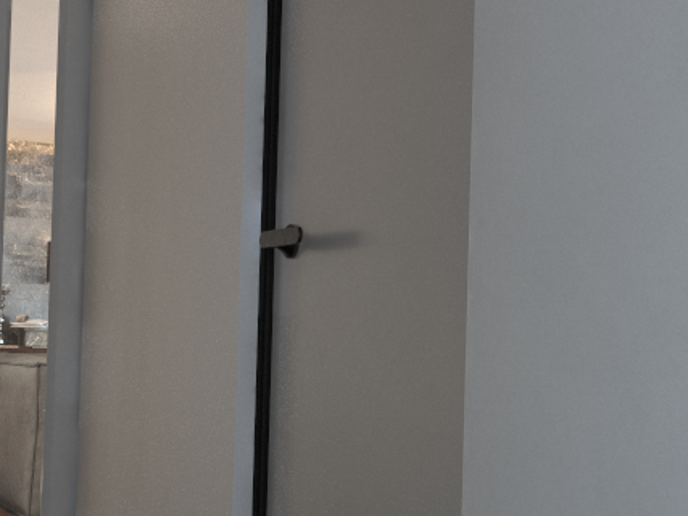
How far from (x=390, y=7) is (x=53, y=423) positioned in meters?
1.71

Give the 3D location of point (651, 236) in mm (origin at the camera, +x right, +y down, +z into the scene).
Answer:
(255, -18, 1179)

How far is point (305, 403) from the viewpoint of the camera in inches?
93.5

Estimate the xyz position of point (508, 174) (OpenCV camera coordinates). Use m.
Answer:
(0.16, -0.08, 1.38)

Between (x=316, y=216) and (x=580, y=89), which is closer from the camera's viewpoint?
(x=580, y=89)

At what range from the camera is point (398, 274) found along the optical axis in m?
2.10

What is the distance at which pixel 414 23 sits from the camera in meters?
2.09

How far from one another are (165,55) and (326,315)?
923 millimetres

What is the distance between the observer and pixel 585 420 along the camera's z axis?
125 cm

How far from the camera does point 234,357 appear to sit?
254 cm

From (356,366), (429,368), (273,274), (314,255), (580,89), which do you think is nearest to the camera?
(580,89)

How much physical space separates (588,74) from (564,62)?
4 cm

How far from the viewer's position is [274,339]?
8.24 feet

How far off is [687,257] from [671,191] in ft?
0.19

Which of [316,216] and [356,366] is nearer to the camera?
[356,366]

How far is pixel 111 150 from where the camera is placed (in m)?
3.34

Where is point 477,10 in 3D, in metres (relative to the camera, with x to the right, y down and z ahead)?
(0.14, -0.25, 1.46)

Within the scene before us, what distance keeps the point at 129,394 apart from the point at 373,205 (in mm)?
1125

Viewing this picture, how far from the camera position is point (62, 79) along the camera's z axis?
11.6 feet

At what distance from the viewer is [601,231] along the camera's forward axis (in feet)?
4.08

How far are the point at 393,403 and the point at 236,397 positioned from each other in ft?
1.67

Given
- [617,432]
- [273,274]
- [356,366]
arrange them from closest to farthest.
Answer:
[617,432]
[356,366]
[273,274]

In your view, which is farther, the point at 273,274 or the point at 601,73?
the point at 273,274
